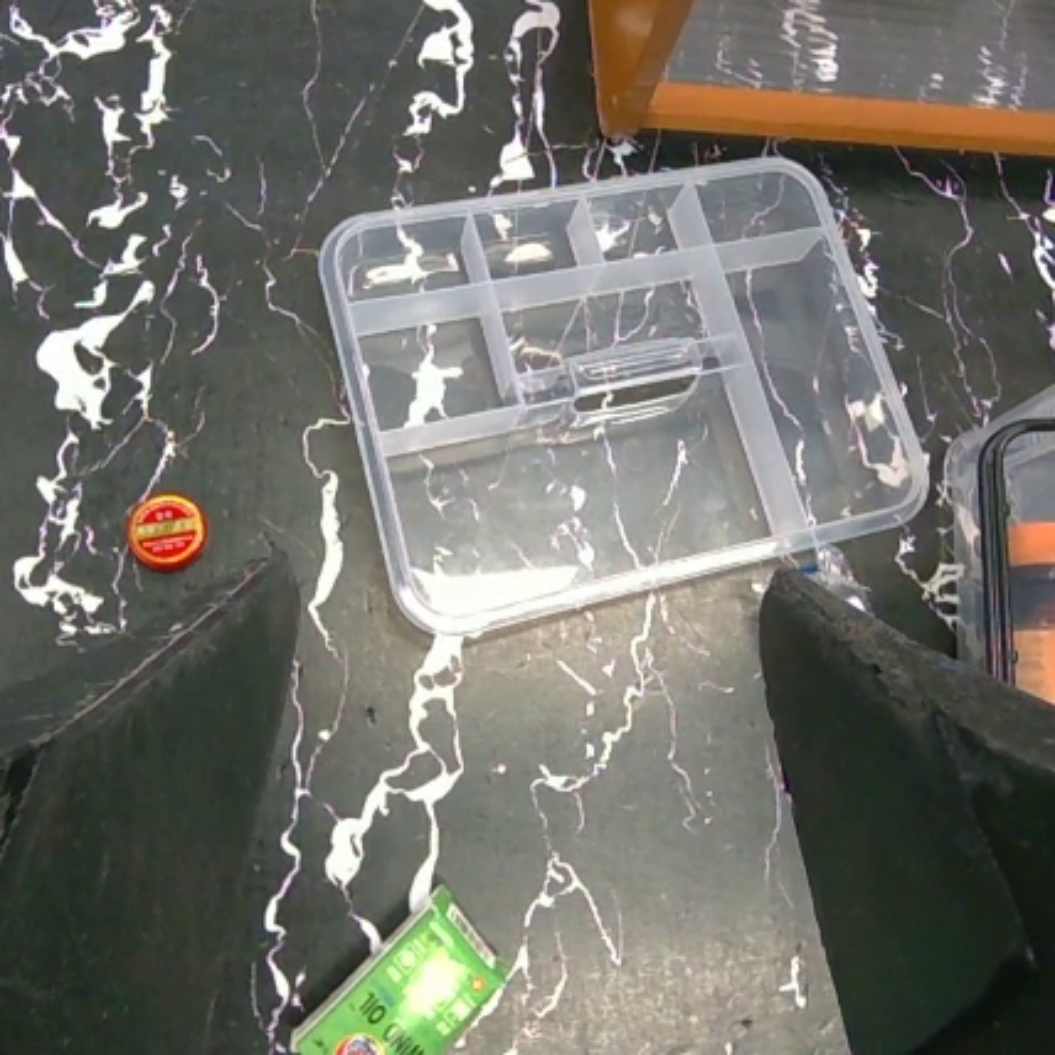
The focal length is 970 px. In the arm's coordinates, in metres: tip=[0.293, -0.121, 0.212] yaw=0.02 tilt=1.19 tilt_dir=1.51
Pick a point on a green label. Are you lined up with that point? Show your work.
Green label: pixel (417, 994)
Where the gripper would land, going straight down: (422, 697)
Offset right in the image ≈ 0.000 m
Offset up in the image ≈ -0.089 m
Image right, in the arm's axes = (cos(yaw), sin(yaw)) = (cos(0.02), sin(0.02)) = (1.000, 0.020)
Image up, in the arm's axes = (-sin(yaw), cos(yaw)) = (-0.020, 1.000)
Move = offset right · image right + offset up · image up = 0.000 · (1.000, 0.020) + (-0.089) · (-0.020, 1.000) = (0.002, -0.089) m
New position = tip + move = (0.293, -0.121) + (0.002, -0.089) = (0.295, -0.210) m
Distance to move = √(0.002² + (-0.089)²) = 0.089 m
Lined up (within 0.02 m)? 0.089 ≥ 0.02, so no
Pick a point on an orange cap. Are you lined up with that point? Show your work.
Orange cap: pixel (1036, 543)
Where the gripper would land, going straight down: (422, 697)
Offset right in the image ≈ 0.217 m
Offset up in the image ≈ 0.055 m
Image right, in the arm's axes = (cos(yaw), sin(yaw)) = (cos(0.02), sin(0.02)) = (1.000, 0.020)
Image up, in the arm's axes = (-sin(yaw), cos(yaw)) = (-0.020, 1.000)
Move = offset right · image right + offset up · image up = 0.217 · (1.000, 0.020) + 0.055 · (-0.020, 1.000) = (0.216, 0.059) m
New position = tip + move = (0.293, -0.121) + (0.216, 0.059) = (0.509, -0.062) m
Distance to move = √(0.216² + 0.059²) = 0.224 m
Lined up (within 0.02 m)? 0.224 ≥ 0.02, so no
